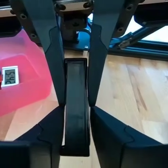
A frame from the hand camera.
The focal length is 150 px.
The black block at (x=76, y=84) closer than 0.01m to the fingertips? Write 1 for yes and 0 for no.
0
